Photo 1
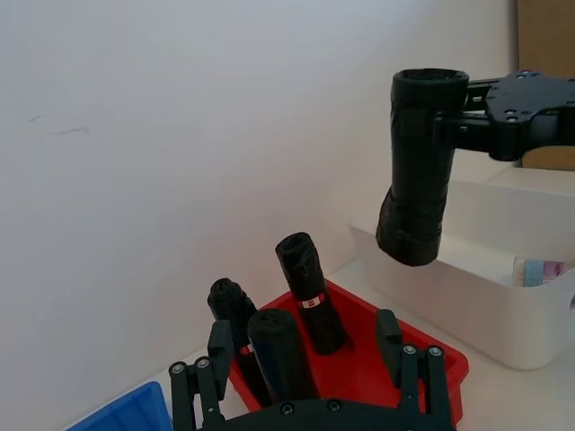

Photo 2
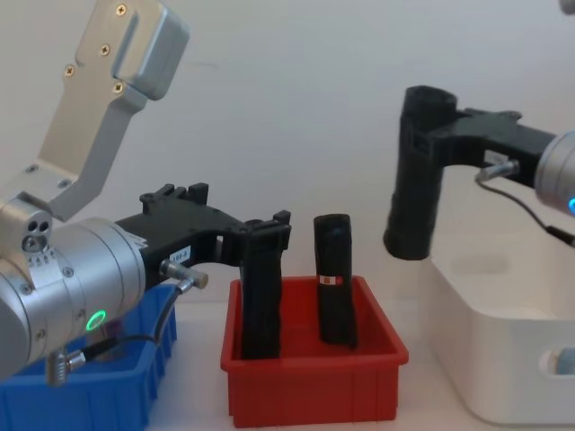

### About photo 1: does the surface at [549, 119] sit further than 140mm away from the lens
Yes

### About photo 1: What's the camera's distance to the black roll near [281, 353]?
About 276mm

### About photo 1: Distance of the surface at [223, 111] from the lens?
About 494mm

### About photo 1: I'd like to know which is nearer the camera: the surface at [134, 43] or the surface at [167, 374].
The surface at [134, 43]

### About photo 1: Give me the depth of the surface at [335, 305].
About 468mm

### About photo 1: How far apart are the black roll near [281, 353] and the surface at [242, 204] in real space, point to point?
About 291mm

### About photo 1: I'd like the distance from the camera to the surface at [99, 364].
About 472mm

